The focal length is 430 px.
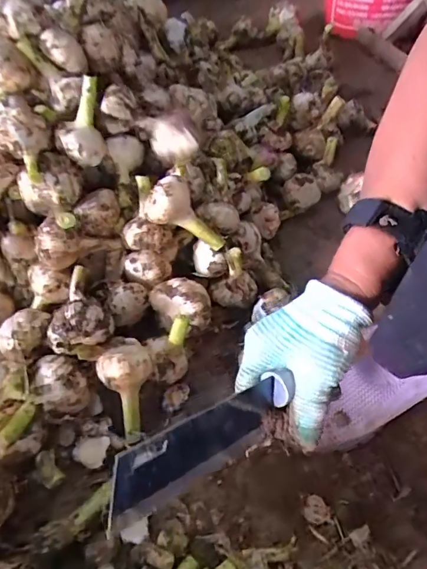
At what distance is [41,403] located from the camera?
1.234 feet

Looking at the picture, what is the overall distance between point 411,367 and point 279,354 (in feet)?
0.265

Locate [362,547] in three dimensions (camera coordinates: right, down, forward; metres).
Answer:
(0.122, 0.215, 0.350)

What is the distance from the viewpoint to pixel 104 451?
14.85 inches

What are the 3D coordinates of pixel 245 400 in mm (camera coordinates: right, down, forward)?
(20, 75, 274)

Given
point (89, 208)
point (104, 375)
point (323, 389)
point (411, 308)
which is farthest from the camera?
point (89, 208)

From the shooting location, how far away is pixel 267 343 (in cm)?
29.1

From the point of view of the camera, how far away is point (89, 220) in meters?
0.429

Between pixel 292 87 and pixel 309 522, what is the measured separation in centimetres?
64.6

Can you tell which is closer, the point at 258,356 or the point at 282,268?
the point at 258,356

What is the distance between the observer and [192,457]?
0.254 meters

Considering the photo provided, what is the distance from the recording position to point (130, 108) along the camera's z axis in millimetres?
457

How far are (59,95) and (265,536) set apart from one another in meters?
0.462

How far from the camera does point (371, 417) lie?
0.378 meters

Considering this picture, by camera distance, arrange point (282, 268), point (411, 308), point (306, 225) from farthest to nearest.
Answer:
point (306, 225) > point (282, 268) > point (411, 308)

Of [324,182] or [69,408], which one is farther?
[324,182]

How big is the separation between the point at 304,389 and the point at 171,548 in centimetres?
17.4

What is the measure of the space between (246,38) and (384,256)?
0.840m

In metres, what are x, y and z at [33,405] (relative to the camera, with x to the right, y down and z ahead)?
(-0.156, 0.105, 0.370)

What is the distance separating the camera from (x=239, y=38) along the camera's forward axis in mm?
940

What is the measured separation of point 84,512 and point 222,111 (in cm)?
52.1

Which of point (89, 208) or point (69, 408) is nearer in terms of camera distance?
point (69, 408)

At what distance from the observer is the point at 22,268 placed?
17.83 inches
